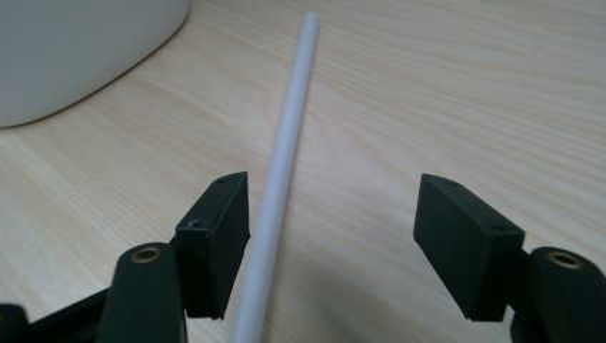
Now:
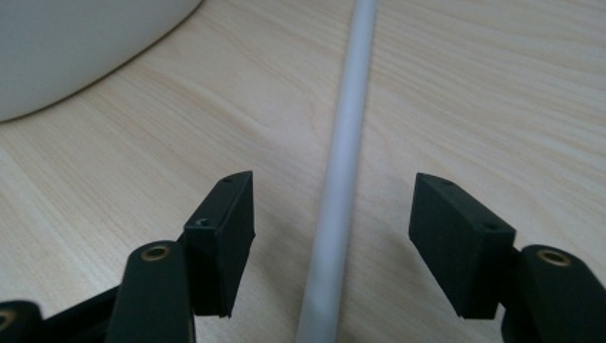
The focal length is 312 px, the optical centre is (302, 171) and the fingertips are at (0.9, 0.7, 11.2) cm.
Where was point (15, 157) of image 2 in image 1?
[35, 150]
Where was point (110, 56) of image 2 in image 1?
[108, 70]
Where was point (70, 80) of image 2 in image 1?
[77, 89]
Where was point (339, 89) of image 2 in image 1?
[286, 87]
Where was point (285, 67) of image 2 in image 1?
[246, 73]
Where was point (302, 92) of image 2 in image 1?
[259, 91]
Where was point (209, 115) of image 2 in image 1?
[187, 111]
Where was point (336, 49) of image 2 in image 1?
[287, 58]
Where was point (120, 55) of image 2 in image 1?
[116, 69]
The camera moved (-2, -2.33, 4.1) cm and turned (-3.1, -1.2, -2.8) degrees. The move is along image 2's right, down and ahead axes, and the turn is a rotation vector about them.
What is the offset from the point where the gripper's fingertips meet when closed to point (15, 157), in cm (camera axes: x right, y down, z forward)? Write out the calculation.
Match in image 1: (35, 150)
Lens distortion: small
Corrected for the turn = (35, 150) rotated by (3.1, 1.2, 2.8) degrees = (46, 121)
Shift in y = 121 - 157 = -36 px
Pixels from centre = 121 - 171 = -50 px
Depth = (focal length * move down - pixels from centre * move ahead) / shift = (312 * (-2.33) - (-50) * 4.1) / (-36) = (-726.96 - (-205)) / (-36) = -521.96 / (-36) = 14.5 cm
Right of the camera ≈ -13.5 cm
Down from the camera ≈ -0.6 cm
Offset = (right, down, depth) - fingertips = (-13.5, -0.6, 14.5) - (0.9, 0.7, 11.2) = (-14.4, -1.3, 3.3) cm
Between the fingers? no
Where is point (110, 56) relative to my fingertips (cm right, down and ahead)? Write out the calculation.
Match in image 1: (108, 70)
Lens distortion: small
Corrected for the turn = (108, 70) rotated by (3.1, 1.2, 2.8) degrees = (119, 43)
Shift in y = 43 - 56 = -13 px
Pixels from centre = 43 - 171 = -128 px
Depth = (focal length * move down - pixels from centre * move ahead) / shift = (312 * (-2.33) - (-128) * 4.1) / (-13) = (-726.96 - (-524.8)) / (-13) = -202.16 / (-13) = 15.6 cm
Right of the camera = (x - centre x) * depth / focal length = (110 - 302) * 15.6 / 312 = -9.6 cm
Down from the camera = (y - centre y) * depth / focal length = (56 - 171) * 15.6 / 312 = -5.8 cm
Offset = (right, down, depth) - fingertips = (-9.6, -5.8, 15.6) - (0.9, 0.7, 11.2) = (-10.5, -6.5, 4.4) cm
Between the fingers? no
